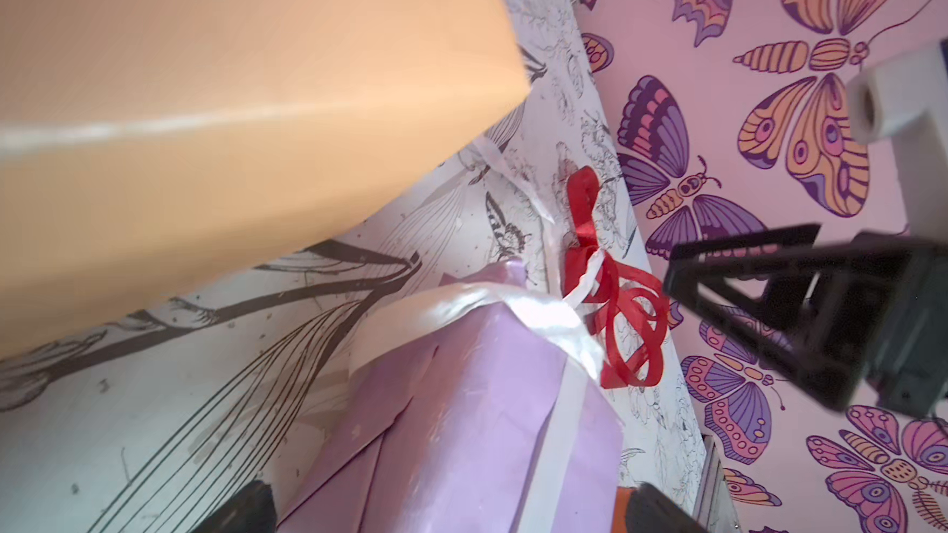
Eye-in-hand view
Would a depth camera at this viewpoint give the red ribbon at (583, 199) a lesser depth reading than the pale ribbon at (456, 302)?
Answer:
no
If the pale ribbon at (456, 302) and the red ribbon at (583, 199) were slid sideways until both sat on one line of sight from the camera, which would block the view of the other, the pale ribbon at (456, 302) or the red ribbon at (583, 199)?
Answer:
the pale ribbon
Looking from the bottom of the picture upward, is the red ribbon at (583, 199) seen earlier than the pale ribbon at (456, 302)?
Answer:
no
